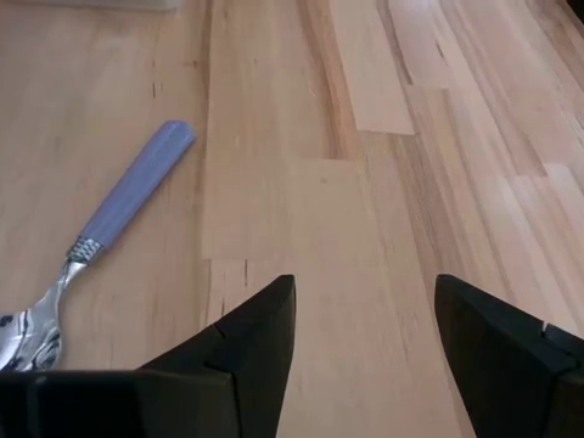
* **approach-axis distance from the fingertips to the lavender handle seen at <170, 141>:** 0.12 metres
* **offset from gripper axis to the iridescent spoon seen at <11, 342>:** left 0.13 metres, down 0.04 metres
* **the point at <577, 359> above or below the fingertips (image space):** below
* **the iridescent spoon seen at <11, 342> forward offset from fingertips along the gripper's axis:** 0.02 metres
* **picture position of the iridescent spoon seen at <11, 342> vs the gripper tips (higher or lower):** lower
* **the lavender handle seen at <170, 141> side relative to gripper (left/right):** left
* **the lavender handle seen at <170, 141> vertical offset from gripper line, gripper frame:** up 0.02 metres
